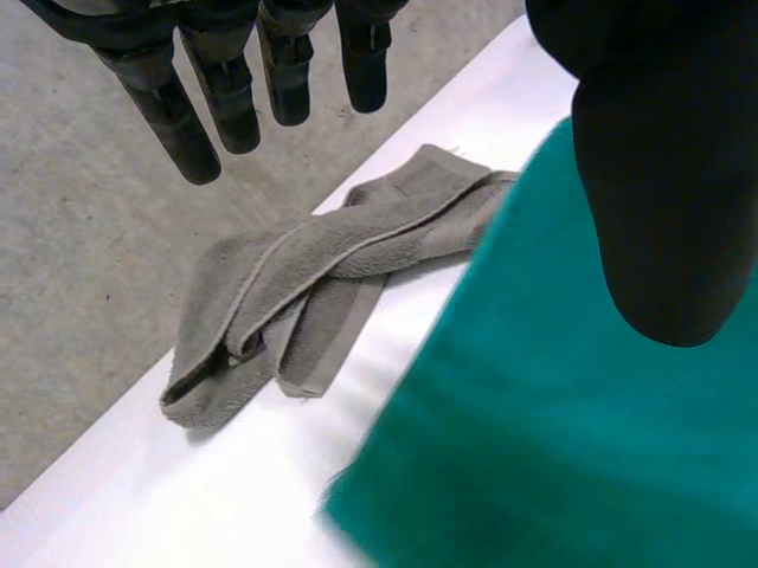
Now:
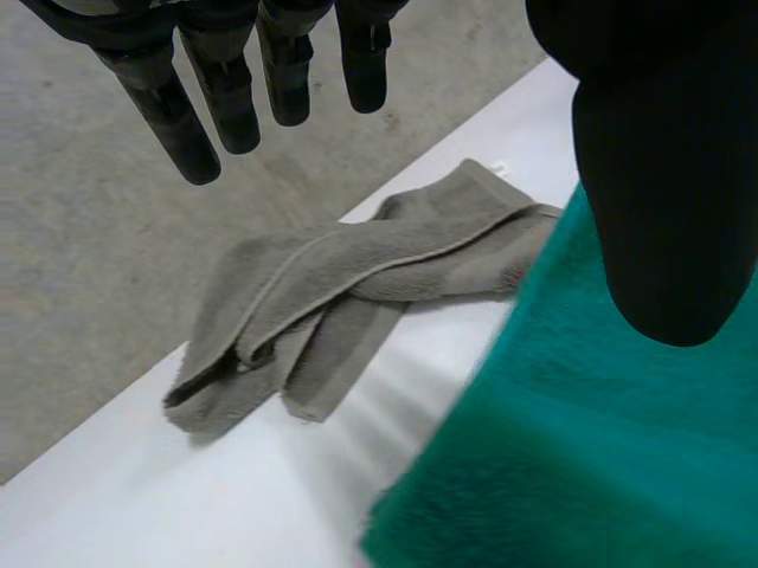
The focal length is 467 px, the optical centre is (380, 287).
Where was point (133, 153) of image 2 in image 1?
[93, 168]
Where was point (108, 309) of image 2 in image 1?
[84, 328]
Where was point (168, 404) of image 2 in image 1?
[166, 402]
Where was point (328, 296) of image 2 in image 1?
[311, 280]
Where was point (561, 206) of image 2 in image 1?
[519, 170]
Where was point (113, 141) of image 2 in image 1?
[71, 158]
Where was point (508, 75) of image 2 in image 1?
[453, 63]
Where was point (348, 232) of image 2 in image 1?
[321, 220]
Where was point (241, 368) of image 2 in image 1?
[232, 362]
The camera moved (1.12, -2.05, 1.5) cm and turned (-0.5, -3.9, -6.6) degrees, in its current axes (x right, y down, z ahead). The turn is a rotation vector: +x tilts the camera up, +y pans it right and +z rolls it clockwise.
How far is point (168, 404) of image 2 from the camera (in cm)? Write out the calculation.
Same point in image 1: (166, 402)
Lens distortion: small
With the camera's turn undone = (166, 402) rotated by (0.5, 3.9, 6.6) degrees = (193, 372)
Disparity in y = 372 - 404 = -32 px
Pixels from centre = 372 - 287 = 85 px
Depth = (focal length * move down - pixels from centre * move ahead) / disparity = (467 * (-2.05) - 85 * 1.5) / (-32) = (-957.35 - 127.5) / (-32) = -1084.85 / (-32) = 33.9 cm
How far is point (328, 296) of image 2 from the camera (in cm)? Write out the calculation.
Same point in image 1: (311, 280)
Lens distortion: small
With the camera's turn undone = (311, 280) rotated by (0.5, 3.9, 6.6) degrees = (345, 270)
Disparity in y = 270 - 296 = -26 px
Pixels from centre = 270 - 287 = -17 px
Depth = (focal length * move down - pixels from centre * move ahead) / disparity = (467 * (-2.05) - (-17) * 1.5) / (-26) = (-957.35 - (-25.5)) / (-26) = -931.85 / (-26) = 35.8 cm
